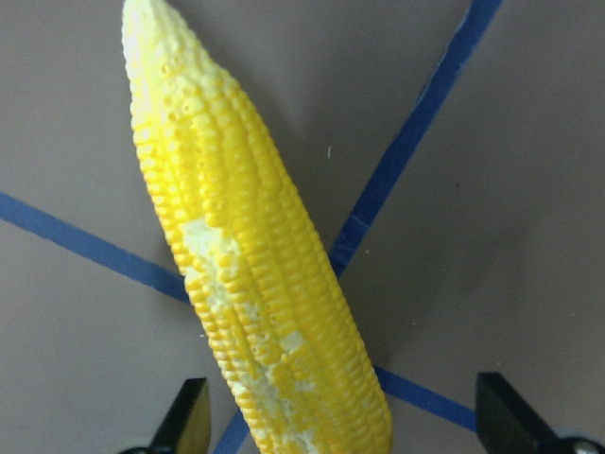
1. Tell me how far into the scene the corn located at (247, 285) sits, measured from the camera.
14.6 cm.
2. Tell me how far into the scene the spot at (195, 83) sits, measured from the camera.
14.0 cm.
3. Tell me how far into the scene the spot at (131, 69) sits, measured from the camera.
14.4 cm.
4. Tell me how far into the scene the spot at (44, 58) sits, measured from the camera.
16.4 cm.
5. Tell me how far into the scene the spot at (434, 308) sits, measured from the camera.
19.8 cm.
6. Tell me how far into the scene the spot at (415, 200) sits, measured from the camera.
18.5 cm.
